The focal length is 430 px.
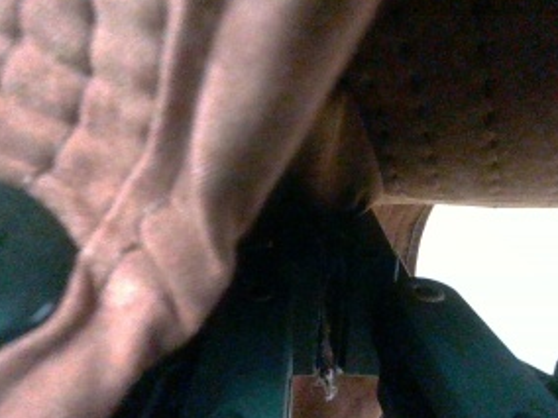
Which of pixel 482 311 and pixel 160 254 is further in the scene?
pixel 482 311

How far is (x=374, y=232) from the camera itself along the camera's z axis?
9.2 centimetres

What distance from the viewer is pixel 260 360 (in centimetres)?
6.0

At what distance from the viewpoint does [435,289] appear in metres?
0.075

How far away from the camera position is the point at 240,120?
6.3cm

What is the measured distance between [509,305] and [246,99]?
0.392m

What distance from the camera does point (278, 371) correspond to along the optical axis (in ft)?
0.191

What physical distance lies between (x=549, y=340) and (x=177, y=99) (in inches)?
15.01

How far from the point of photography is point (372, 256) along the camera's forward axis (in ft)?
0.281

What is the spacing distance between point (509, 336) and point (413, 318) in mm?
339

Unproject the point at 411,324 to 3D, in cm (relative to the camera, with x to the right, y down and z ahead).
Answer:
(2.1, 1.8, 6.7)

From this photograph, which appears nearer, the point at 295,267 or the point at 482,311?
the point at 295,267

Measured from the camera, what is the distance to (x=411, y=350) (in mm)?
64

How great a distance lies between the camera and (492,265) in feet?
1.393

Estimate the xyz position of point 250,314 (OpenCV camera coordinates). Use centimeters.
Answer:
(-0.5, 1.7, 6.9)

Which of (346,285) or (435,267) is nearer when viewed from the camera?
(346,285)

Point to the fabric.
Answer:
(154, 167)
